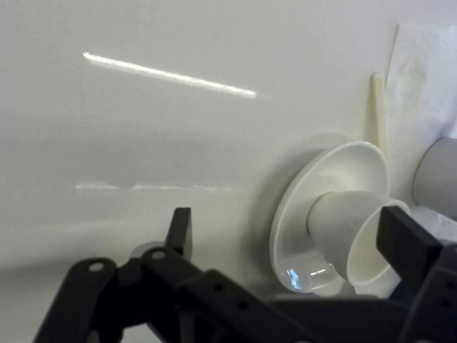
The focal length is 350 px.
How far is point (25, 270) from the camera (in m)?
0.16
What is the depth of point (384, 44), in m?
0.24
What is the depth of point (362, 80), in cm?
24.4
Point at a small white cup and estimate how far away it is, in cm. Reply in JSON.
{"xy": [344, 212], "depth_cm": 22.4}
